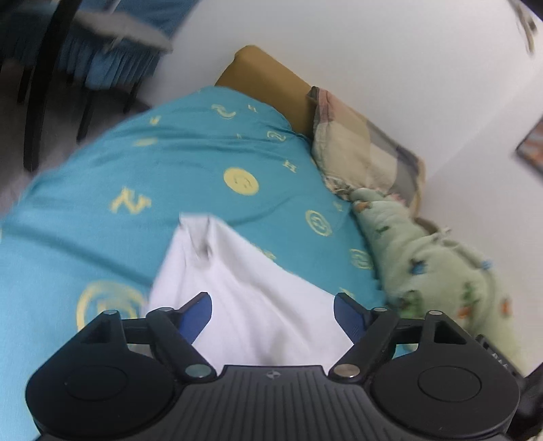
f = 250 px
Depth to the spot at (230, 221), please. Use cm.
34.8 centimetres

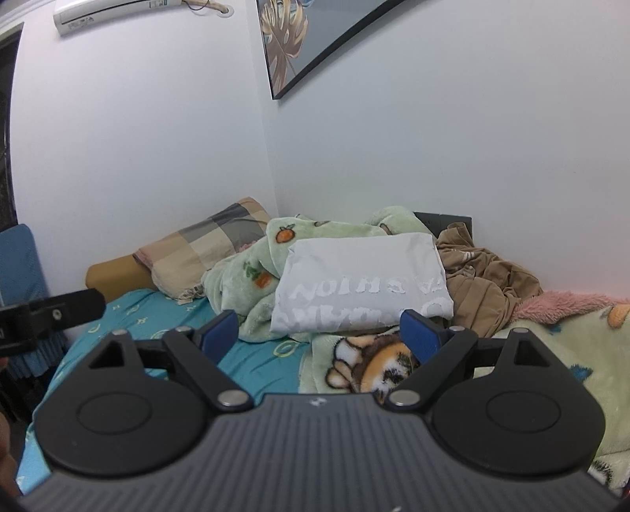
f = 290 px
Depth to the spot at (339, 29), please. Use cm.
67.2 centimetres

